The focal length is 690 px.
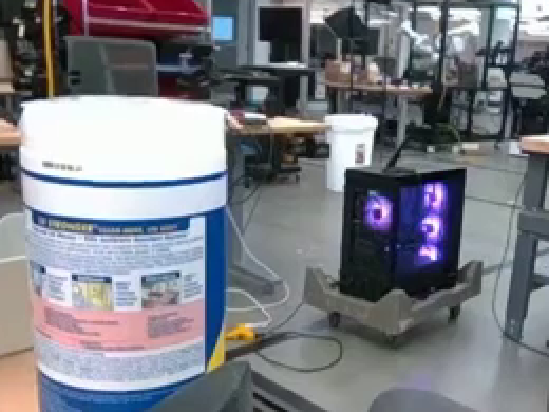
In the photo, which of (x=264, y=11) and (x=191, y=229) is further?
(x=264, y=11)

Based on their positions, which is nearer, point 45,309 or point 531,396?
point 45,309

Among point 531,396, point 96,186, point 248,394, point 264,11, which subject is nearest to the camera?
point 248,394

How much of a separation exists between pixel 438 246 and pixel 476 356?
1.769 feet

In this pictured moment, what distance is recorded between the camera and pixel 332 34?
5262 millimetres

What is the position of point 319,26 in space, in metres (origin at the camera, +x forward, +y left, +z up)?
(5.308, -0.356, 1.347)

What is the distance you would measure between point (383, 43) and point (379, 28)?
113mm

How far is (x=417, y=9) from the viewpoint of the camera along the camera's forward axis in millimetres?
5268

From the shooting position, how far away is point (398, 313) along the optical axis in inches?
107.22

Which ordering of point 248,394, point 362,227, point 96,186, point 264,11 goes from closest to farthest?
point 248,394
point 96,186
point 362,227
point 264,11

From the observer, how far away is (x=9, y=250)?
67.5 centimetres

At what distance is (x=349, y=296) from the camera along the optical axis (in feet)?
9.461

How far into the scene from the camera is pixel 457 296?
117.98 inches

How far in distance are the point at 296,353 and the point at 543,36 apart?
3570mm

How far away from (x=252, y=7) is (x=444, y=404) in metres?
5.269

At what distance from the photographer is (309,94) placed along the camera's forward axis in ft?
17.089

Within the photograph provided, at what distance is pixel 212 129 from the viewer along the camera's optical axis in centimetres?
37.5

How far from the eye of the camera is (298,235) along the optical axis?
4102 mm

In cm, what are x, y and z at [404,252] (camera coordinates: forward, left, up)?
(280.0, -54.0, -19.4)

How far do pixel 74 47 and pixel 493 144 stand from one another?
3.120m

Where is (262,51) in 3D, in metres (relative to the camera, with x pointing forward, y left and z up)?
(5.372, 0.075, 1.163)

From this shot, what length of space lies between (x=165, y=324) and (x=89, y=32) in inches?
134.32

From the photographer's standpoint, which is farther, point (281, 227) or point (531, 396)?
point (281, 227)
